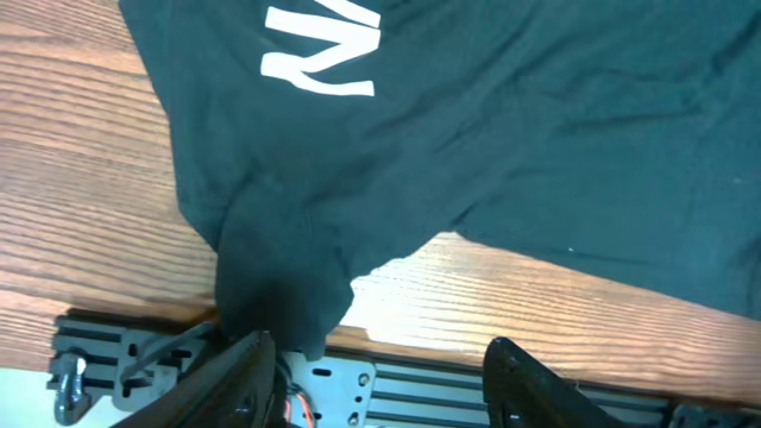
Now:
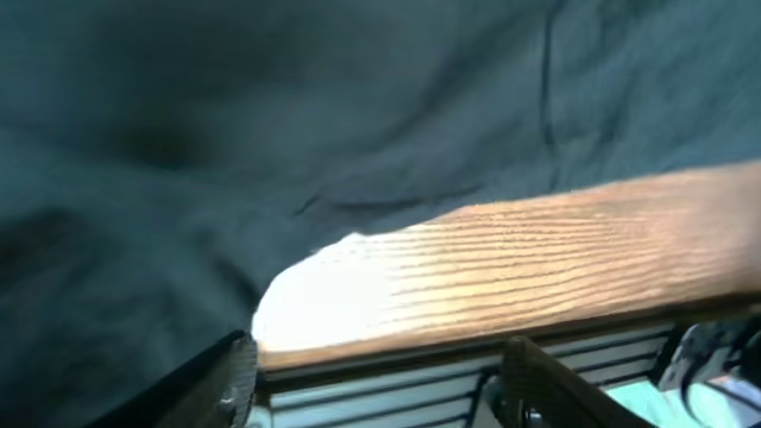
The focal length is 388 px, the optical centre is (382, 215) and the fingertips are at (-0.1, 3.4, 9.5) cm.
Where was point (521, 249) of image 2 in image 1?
[540, 310]
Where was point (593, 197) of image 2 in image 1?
[591, 284]
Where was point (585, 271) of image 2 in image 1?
[589, 340]
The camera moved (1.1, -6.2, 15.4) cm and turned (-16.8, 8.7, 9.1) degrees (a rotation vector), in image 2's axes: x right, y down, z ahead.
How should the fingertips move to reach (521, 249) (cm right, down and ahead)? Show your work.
In image 1: (540, 310)
Lens distortion: small
Corrected for the turn = (540, 310) rotated by (16.8, -8.7, -9.1) degrees = (476, 173)
Shift in y = 173 - 249 = -76 px
Pixels from centre = 173 - 215 = -42 px
Depth = (focal length * move down - pixels from centre * move ahead) / shift = (388 * (-6.2) - (-42) * 15.4) / (-76) = (-2405.6 - (-646.8)) / (-76) = -1758.8 / (-76) = 23.1 cm
Right of the camera = (x - centre x) * depth / focal length = (521 - 382) * 23.1 / 388 = 8.3 cm
Down from the camera = (y - centre y) * depth / focal length = (249 - 215) * 23.1 / 388 = 2.0 cm
Offset = (right, down, depth) - fingertips = (8.3, 2.0, 23.1) - (-0.1, 3.4, 9.5) = (8.4, -1.4, 13.6) cm
Would closing now pinch that exact spot? no
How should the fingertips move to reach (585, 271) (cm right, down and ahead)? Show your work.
In image 1: (589, 340)
Lens distortion: small
Corrected for the turn = (589, 340) rotated by (16.8, -8.7, -9.1) degrees = (519, 192)
Shift in y = 192 - 271 = -79 px
Pixels from centre = 192 - 215 = -23 px
Depth = (focal length * move down - pixels from centre * move ahead) / shift = (388 * (-6.2) - (-23) * 15.4) / (-79) = (-2405.6 - (-354.2)) / (-79) = -2051.4 / (-79) = 26.0 cm
Right of the camera = (x - centre x) * depth / focal length = (585 - 382) * 26.0 / 388 = 13.6 cm
Down from the camera = (y - centre y) * depth / focal length = (271 - 215) * 26.0 / 388 = 3.8 cm
Offset = (right, down, depth) - fingertips = (13.6, 3.8, 26.0) - (-0.1, 3.4, 9.5) = (13.7, 0.4, 16.5) cm
Would closing now pinch that exact spot? no
